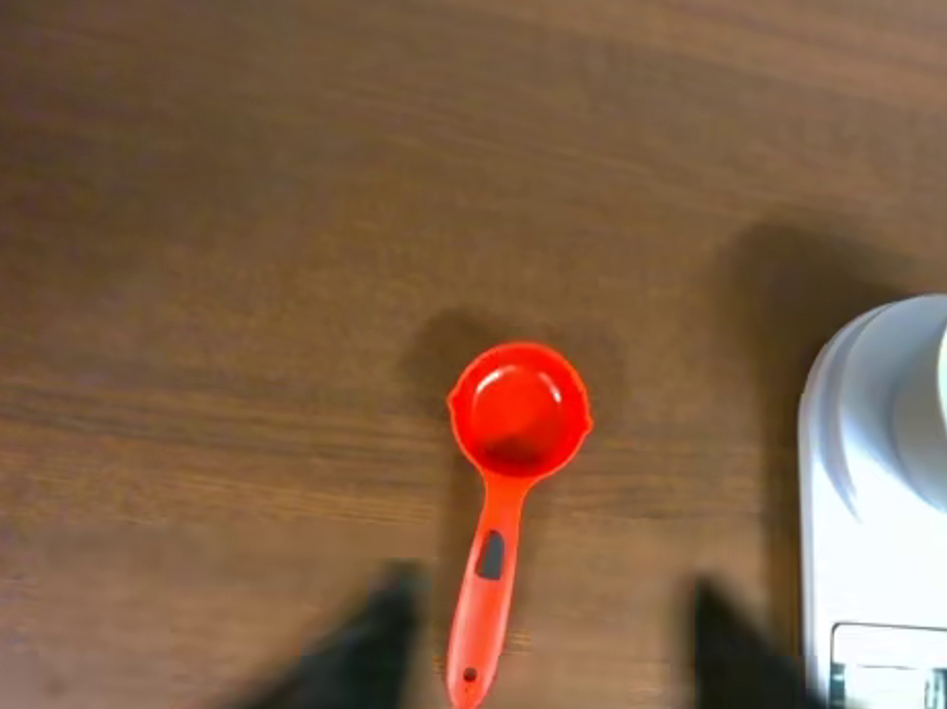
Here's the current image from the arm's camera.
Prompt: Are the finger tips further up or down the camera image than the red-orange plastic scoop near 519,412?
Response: In the camera image, the finger tips appear further down.

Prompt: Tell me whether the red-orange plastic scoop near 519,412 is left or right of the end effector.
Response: Left.

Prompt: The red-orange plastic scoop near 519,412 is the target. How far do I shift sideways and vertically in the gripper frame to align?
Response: Shift 2.1 centimetres left and 8.0 centimetres down.

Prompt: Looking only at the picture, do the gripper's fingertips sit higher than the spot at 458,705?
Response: Yes.

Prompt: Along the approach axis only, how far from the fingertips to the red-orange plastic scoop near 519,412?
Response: Something like 19.5 centimetres.

